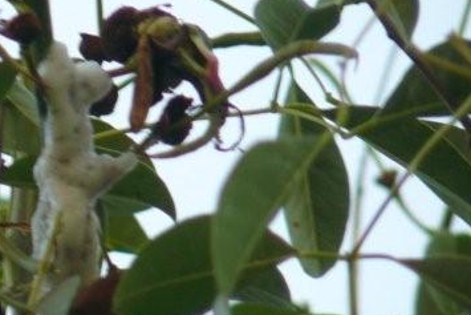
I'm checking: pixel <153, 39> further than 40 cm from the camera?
Yes.
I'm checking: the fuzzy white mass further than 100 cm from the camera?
No.
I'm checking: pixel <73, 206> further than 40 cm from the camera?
Yes.
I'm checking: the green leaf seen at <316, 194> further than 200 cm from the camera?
No.
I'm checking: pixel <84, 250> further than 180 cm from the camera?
No.
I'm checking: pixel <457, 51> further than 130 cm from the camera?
No.
